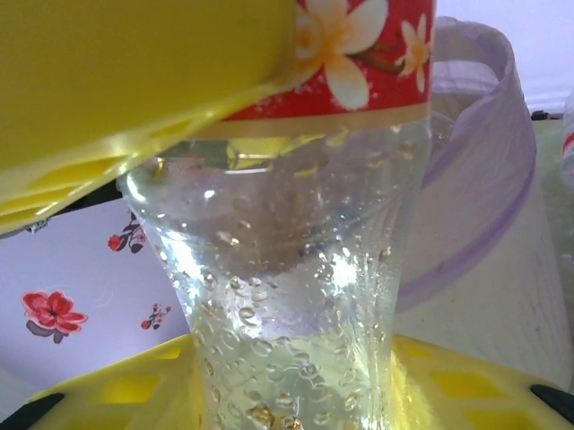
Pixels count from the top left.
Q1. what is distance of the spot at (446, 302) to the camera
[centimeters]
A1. 17.7 centimeters.

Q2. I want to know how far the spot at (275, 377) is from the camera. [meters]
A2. 0.074 meters.

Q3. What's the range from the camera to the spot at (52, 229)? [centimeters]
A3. 62.3 centimeters.

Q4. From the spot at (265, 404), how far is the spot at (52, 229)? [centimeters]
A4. 69.2 centimeters.

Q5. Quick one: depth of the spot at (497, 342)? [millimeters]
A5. 211 millimeters.

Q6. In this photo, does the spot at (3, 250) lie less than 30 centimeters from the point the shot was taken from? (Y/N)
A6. N.

